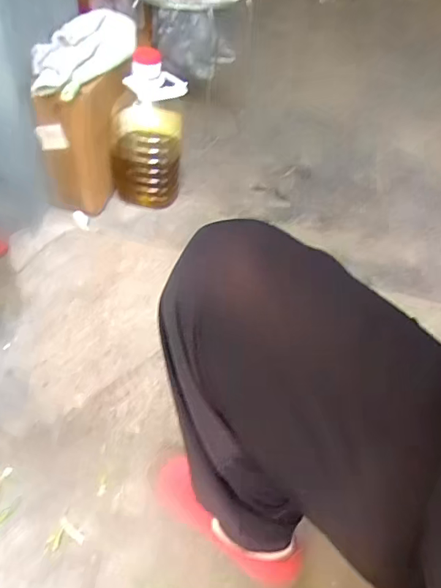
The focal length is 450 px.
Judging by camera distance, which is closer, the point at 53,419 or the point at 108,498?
the point at 108,498

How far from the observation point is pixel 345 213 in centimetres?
119.3

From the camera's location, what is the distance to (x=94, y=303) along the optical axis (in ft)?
2.705

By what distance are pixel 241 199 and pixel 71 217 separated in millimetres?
445

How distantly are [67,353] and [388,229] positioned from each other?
0.862 metres

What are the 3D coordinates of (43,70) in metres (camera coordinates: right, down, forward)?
(-0.316, -0.399, 0.806)

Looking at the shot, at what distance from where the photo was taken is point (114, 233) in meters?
0.947

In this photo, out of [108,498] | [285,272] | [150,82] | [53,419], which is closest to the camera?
[285,272]

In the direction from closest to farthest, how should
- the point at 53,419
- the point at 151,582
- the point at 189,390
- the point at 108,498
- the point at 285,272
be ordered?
the point at 285,272 → the point at 189,390 → the point at 151,582 → the point at 108,498 → the point at 53,419

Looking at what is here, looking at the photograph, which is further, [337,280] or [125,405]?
[125,405]

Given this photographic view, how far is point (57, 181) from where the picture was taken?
3.088 ft

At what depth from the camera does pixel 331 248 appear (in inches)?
40.83

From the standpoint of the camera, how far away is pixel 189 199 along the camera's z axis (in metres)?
1.089

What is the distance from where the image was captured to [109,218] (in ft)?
3.282

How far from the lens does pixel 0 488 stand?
0.617 metres

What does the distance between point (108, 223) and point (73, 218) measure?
73 mm

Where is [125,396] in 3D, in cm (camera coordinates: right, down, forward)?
(-15.4, 16.6, 73.0)

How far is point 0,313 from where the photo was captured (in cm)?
84.7

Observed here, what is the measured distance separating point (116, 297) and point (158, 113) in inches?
17.99

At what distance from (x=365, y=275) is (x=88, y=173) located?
62.7cm

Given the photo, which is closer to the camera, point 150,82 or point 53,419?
point 53,419

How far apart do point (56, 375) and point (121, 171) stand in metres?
0.473

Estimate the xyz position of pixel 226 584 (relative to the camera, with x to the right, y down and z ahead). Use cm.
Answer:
(0.7, 36.4, 56.4)
